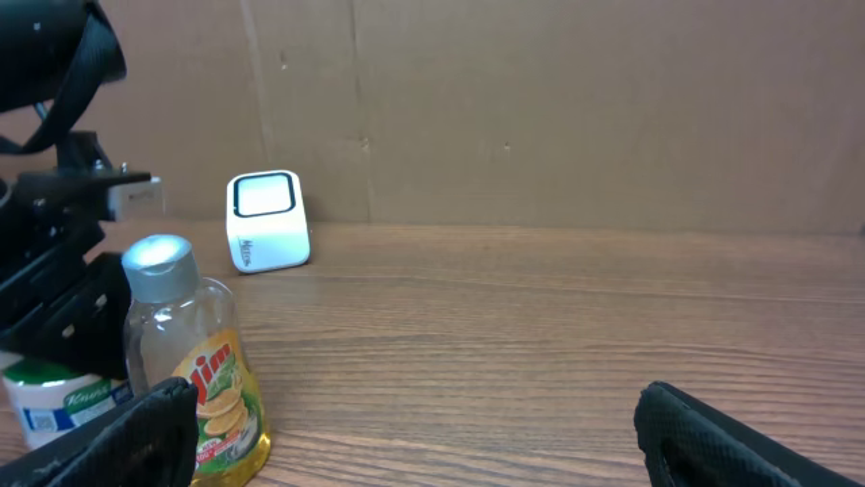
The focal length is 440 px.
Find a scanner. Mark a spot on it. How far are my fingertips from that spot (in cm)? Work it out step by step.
Where the fingertips would meet: at (427, 402), depth ≈ 9.5 cm
Scanner: at (266, 222), depth ≈ 51.2 cm
Ahead = object depth − fingertip depth = 51.2 − 9.5 = 41.7 cm
Right of the fingertips ≈ -18.9 cm
Down from the fingertips ≈ -5.7 cm
Straight-line distance = √(ahead² + right² + down²) = √(41.7² + (-18.9)² + (-5.7)²) = 46.1 cm
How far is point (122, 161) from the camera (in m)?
0.67
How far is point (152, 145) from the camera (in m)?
0.66
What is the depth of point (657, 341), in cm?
39.4
